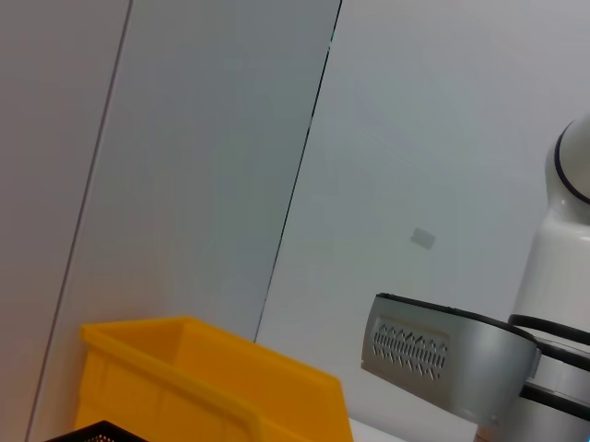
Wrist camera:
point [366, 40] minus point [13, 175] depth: 40.1 cm.
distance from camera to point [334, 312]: 79.2 cm.
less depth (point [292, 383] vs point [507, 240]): Point [292, 383].
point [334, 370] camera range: 78.9 cm.
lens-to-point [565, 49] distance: 70.5 cm.
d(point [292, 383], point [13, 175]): 29.6 cm.
